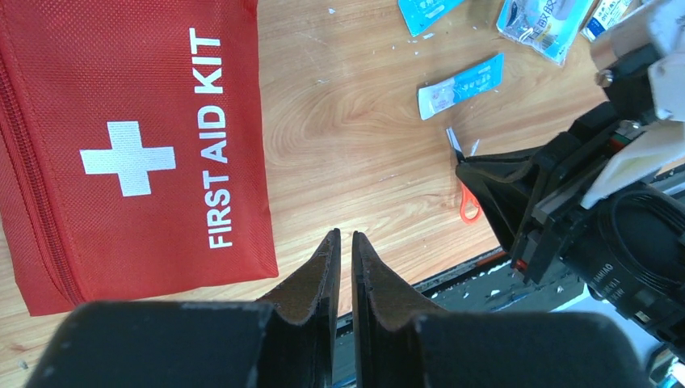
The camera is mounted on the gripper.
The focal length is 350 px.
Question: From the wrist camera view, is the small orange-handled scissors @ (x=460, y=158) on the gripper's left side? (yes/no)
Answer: no

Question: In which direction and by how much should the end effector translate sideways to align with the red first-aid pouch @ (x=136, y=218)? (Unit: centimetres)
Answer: left: 10.4 cm

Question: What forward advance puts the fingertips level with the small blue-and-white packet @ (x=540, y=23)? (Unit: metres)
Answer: 0.173 m

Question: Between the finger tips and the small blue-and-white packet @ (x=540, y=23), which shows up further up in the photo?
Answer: the small blue-and-white packet @ (x=540, y=23)

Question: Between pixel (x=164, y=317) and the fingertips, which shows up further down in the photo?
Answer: pixel (x=164, y=317)

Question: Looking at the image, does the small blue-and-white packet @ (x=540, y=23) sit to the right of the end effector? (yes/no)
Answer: yes

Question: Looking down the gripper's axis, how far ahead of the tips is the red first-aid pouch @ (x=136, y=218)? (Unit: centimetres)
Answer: 1.9 cm

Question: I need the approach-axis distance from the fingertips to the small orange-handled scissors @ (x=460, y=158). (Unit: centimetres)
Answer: 12.3 cm

